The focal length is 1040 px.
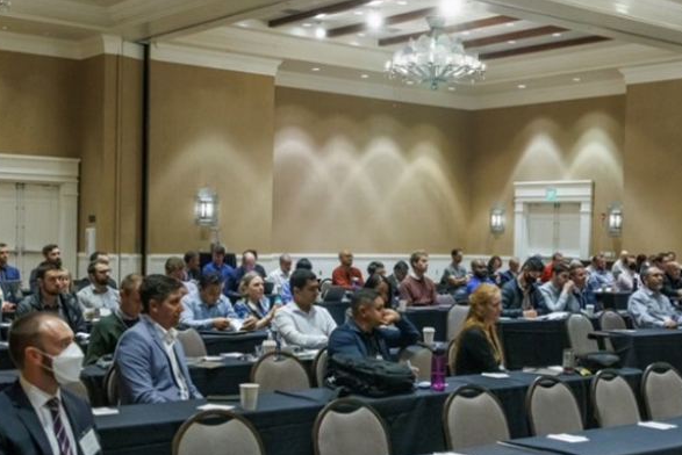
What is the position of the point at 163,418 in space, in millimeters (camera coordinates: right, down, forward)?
(-854, 921, 4974)

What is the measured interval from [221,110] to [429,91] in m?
6.82

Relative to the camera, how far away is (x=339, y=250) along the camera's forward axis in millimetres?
22455

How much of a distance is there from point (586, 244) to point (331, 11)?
27.9 feet

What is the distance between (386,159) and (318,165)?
1.84 metres

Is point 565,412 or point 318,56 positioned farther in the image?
point 318,56

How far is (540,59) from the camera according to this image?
21.2 meters

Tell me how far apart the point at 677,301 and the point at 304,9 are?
24.6 feet

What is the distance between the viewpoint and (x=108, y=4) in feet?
54.8

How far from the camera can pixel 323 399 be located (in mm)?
5685

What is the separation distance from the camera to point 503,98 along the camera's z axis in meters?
24.1

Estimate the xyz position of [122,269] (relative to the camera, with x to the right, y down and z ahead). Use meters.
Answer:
(-3.72, 0.73, 17.80)

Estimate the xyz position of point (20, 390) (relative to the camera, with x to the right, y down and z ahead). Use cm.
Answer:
(-110, 56, 357)

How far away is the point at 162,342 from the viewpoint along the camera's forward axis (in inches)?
226

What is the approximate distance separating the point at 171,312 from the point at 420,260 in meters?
8.82

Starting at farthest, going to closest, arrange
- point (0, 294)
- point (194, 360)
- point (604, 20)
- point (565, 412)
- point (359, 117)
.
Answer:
point (359, 117), point (604, 20), point (0, 294), point (194, 360), point (565, 412)

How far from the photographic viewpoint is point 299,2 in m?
14.9

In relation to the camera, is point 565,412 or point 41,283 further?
point 41,283

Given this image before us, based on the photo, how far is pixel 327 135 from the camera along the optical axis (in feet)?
73.5

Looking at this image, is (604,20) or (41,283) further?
(604,20)

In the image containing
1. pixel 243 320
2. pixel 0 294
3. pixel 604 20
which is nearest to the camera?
pixel 243 320

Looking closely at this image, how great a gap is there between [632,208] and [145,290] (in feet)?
53.6

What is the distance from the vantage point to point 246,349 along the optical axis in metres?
8.91
